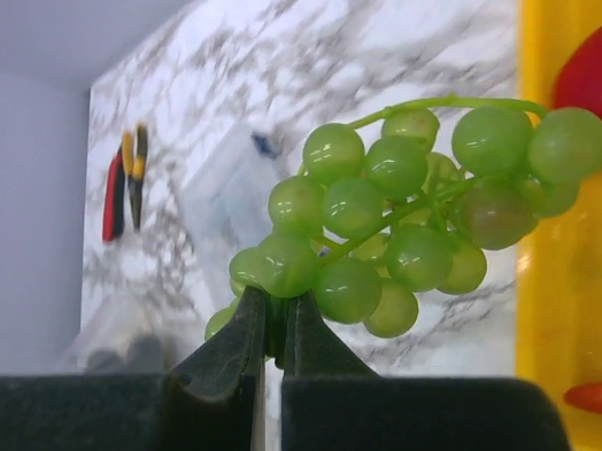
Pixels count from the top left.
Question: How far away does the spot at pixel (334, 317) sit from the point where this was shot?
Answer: 12.2 cm.

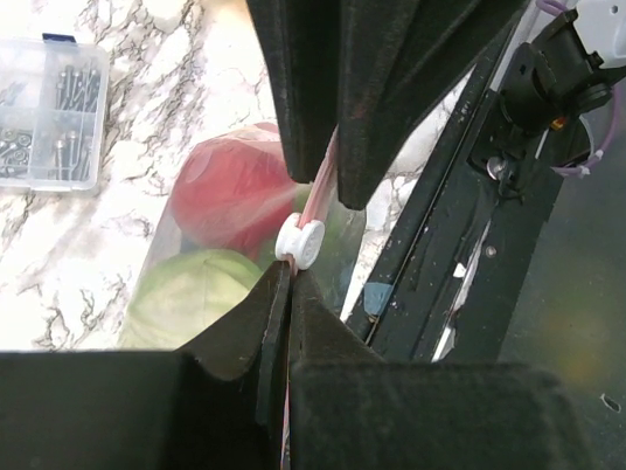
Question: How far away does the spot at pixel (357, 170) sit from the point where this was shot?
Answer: 12.4 cm.

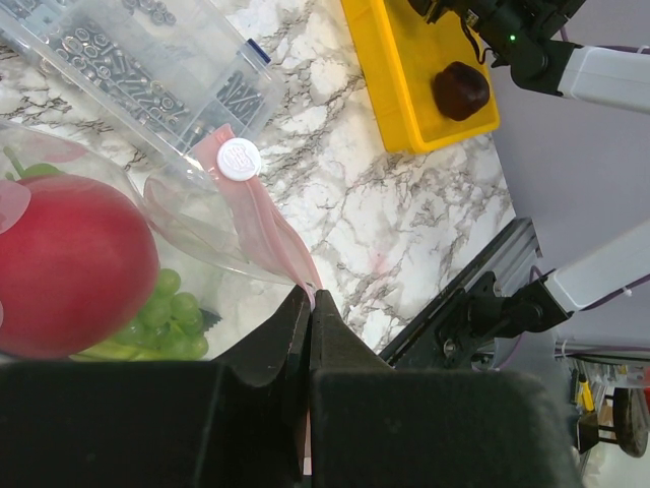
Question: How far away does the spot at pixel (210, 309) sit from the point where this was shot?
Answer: 35.3 cm.

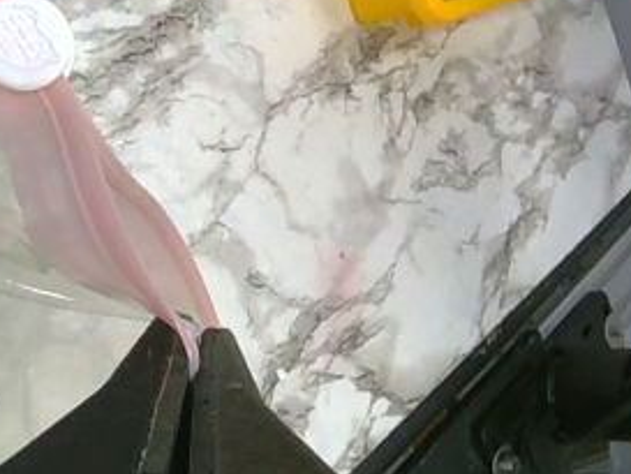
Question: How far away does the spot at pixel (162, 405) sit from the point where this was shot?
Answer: 10.3 cm.

